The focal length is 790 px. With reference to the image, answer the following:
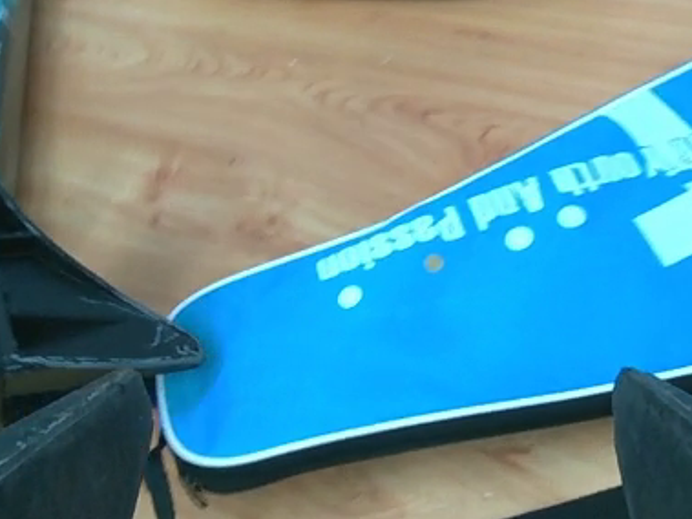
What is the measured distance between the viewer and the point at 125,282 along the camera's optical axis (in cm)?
46.5

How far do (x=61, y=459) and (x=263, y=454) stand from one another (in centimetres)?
23.1

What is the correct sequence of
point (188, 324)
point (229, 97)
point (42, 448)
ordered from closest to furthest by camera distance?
point (42, 448)
point (188, 324)
point (229, 97)

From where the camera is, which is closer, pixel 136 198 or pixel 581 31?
pixel 581 31

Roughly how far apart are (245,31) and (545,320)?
0.331m

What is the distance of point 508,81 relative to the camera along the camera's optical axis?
17.99 inches

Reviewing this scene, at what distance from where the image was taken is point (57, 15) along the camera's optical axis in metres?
0.642

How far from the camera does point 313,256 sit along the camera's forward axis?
0.385 meters

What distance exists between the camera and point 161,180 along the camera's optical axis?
0.502 m

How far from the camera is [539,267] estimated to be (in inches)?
13.51

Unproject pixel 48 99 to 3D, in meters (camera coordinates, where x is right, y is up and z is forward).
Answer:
(-0.216, 0.116, 0.585)

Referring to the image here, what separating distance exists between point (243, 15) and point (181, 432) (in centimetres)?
33.4

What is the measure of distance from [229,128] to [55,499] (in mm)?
419

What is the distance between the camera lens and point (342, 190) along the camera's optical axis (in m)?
0.451

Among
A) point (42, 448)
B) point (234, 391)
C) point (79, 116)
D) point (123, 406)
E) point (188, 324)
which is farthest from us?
point (79, 116)

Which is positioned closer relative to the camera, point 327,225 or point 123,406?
point 123,406

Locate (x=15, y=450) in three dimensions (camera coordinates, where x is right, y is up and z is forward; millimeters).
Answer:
(-43, -25, 102)

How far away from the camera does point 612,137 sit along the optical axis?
0.370m

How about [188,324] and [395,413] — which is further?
[188,324]

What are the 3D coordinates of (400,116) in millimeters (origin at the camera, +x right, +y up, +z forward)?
(33, 85, 469)

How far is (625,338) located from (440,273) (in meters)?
0.086

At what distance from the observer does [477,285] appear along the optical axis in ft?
1.144

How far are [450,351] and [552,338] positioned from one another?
0.144 feet
